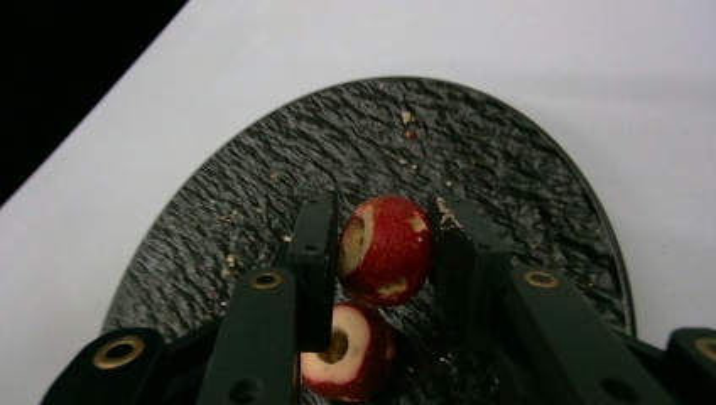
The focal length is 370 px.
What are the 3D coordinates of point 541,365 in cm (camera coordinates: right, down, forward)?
(2.6, 2.3, 5.2)

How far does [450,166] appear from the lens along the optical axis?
0.140 metres

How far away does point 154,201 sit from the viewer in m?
0.258

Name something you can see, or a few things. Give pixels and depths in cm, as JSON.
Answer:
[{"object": "plate", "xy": [507, 169], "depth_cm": 12.4}, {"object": "whole red fruit", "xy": [389, 253], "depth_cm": 8.7}]

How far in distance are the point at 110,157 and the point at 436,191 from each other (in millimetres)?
316

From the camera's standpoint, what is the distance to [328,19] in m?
0.279

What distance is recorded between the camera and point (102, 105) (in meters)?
0.399

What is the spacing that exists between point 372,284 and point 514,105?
116 mm

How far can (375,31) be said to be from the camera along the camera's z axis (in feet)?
0.792

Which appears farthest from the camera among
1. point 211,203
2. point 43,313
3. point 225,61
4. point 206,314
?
point 225,61

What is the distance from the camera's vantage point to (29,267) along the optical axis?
11.41 inches

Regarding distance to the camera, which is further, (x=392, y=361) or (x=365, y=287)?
(x=392, y=361)

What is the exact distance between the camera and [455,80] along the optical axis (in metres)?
0.185

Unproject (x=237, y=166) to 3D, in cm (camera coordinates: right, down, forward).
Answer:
(-6.4, -1.9, 19.7)

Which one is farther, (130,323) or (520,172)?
(130,323)

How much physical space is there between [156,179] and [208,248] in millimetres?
124

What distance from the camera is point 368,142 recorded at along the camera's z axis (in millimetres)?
168

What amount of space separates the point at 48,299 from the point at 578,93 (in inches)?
13.59
